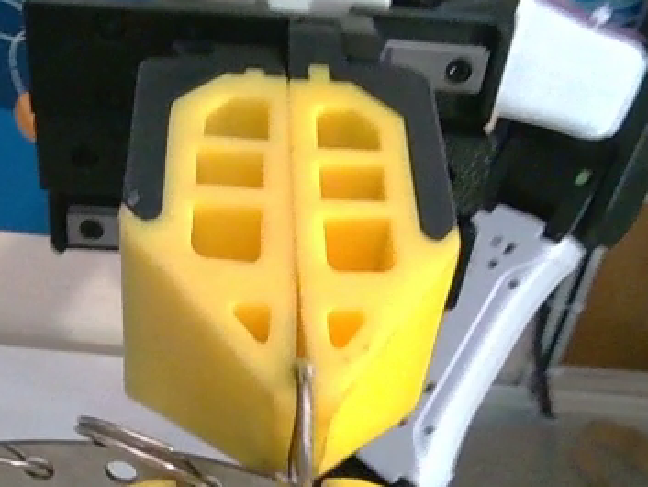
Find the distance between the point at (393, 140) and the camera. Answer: 12.2 centimeters.
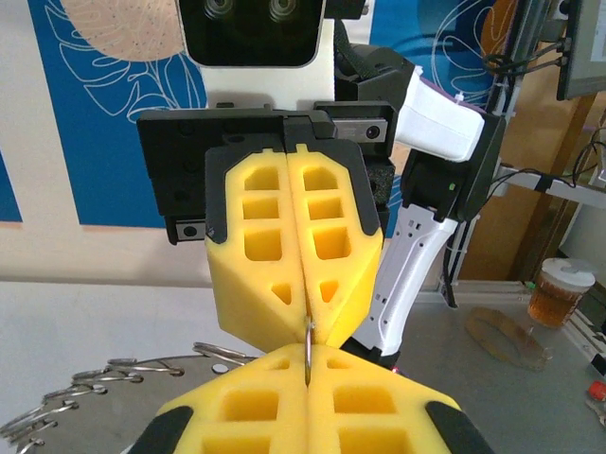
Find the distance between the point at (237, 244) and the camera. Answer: 10.1 centimeters.
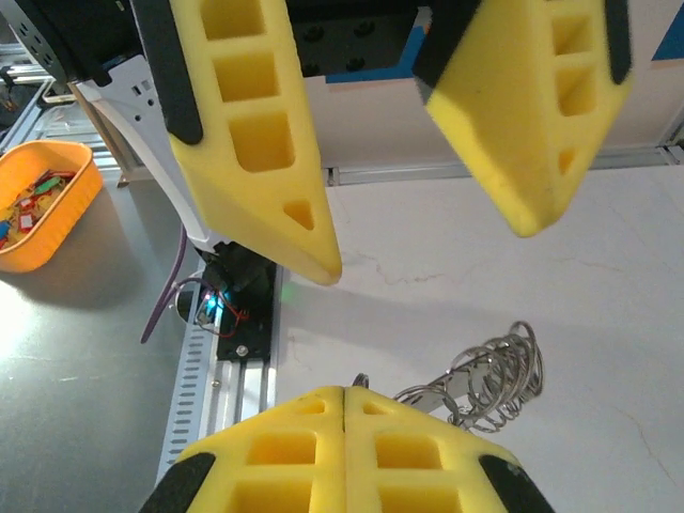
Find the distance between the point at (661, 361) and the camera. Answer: 50.8 centimeters.
